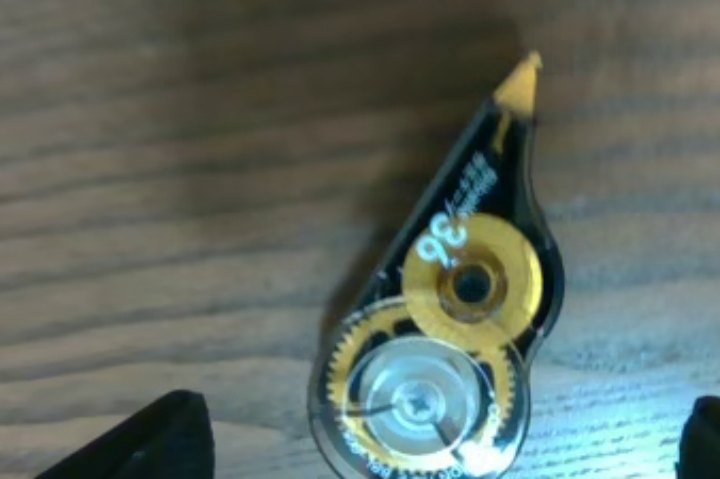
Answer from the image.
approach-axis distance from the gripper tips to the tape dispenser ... 44 mm
